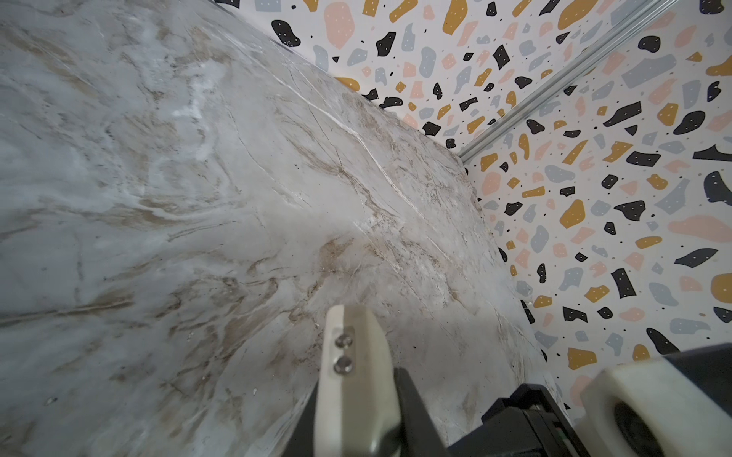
What is the direct line distance between the point at (612, 378) and the point at (129, 375)? Report lengths in centimetres. Format: JSON Answer: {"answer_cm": 24.0}
Distance from the point at (348, 82) to the point at (93, 403)? Report lengths in centimetres. Format: JSON Answer: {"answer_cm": 54.8}
camera to the point at (93, 403) distance pls
Report lengths in centimetres. Format: JSON Answer: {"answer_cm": 14.1}
Give the depth of the point at (660, 325) relative to the camera. Report lengths in centimetres. Format: JSON Answer: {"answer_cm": 47.5}
What depth does the camera see the point at (612, 378) at? Report lengths in centimetres. Format: JSON Answer: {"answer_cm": 9.3}
Estimate how far from the lens the point at (352, 72) is. Report lengths in centimetres. Format: JSON Answer: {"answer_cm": 50.2}
closest to cam between the point at (129, 375) and the point at (348, 82)? Format: JSON Answer: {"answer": "point at (129, 375)"}
Estimate the real-world distance between the point at (436, 41) and the point at (660, 325). Report lengths in centimetres. Format: JSON Answer: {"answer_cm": 64.6}
